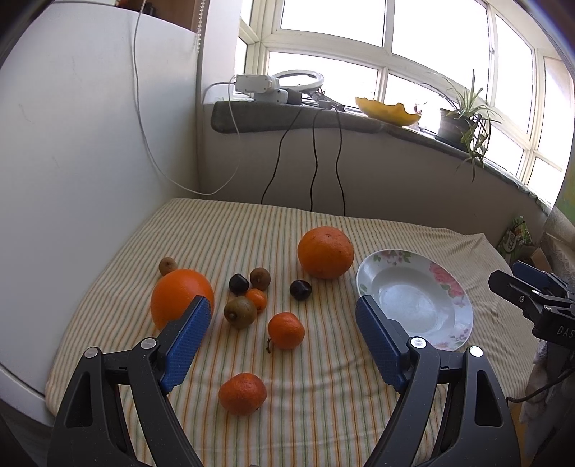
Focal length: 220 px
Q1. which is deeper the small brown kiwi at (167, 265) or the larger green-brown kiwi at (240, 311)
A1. small brown kiwi

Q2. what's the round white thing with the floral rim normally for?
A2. It's a plate, normally used for serving or eating food.

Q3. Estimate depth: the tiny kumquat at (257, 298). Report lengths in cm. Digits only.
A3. 23.1

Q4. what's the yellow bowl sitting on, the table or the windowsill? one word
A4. Windowsill

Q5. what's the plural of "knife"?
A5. The plural of "knife" is "knives".

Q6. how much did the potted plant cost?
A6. Can't tell from a photo.

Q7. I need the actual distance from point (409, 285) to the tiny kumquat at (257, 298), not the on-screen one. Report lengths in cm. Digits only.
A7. 21.4

